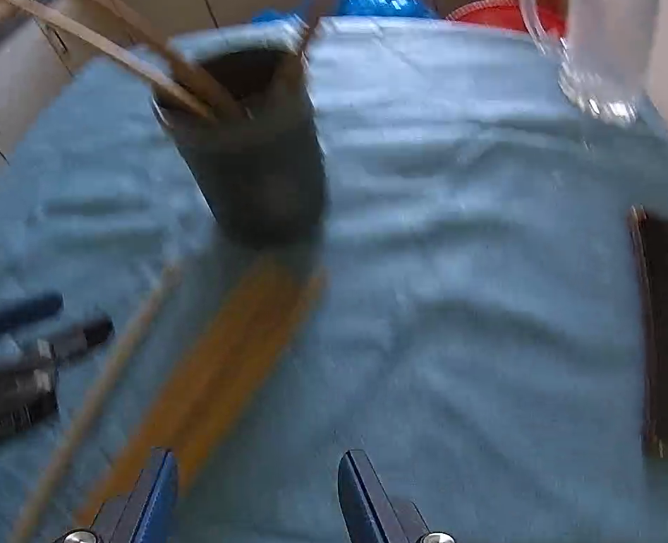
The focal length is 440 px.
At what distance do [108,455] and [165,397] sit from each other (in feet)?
0.152

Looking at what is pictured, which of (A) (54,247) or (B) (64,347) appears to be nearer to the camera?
(B) (64,347)

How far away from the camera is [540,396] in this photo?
0.192m

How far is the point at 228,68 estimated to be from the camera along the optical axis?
0.741 ft

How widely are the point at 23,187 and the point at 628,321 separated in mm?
517

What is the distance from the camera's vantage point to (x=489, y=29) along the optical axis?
0.411m

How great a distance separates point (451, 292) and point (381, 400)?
71mm

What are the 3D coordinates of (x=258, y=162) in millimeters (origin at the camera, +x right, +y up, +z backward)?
(-36, 55, -209)

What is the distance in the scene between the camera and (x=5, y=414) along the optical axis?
0.390 ft

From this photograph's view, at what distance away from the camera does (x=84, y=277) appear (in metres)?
0.268

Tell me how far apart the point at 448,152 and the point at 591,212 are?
0.107 m

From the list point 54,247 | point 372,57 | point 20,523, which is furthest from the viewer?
point 372,57

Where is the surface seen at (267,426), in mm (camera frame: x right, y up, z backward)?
(-31, -74, -198)

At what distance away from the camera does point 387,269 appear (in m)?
0.243

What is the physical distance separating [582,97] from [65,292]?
17.80 inches

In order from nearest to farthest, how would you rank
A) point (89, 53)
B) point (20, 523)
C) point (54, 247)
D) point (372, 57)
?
point (20, 523), point (54, 247), point (372, 57), point (89, 53)

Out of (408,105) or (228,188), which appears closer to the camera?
(228,188)

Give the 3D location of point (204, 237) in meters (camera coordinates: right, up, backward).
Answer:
(-0.083, 0.023, -0.273)

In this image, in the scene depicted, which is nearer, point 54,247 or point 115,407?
point 115,407

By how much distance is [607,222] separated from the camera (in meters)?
0.249

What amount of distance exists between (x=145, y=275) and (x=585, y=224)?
11.35 inches

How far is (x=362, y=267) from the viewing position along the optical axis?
0.806 ft

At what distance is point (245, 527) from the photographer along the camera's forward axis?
16.9cm
